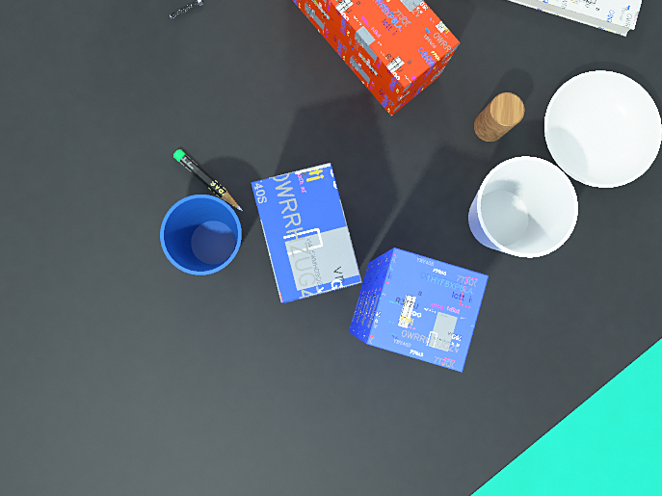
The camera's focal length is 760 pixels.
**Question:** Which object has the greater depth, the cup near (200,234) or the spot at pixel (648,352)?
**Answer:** the spot at pixel (648,352)

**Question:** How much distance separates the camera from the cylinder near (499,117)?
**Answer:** 26.7 inches

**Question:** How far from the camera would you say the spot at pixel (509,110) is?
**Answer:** 26.8 inches

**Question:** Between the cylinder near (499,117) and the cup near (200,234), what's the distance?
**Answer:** 11.8 inches

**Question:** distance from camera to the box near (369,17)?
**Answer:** 25.6 inches

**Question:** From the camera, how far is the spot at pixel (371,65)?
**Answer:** 26.9 inches

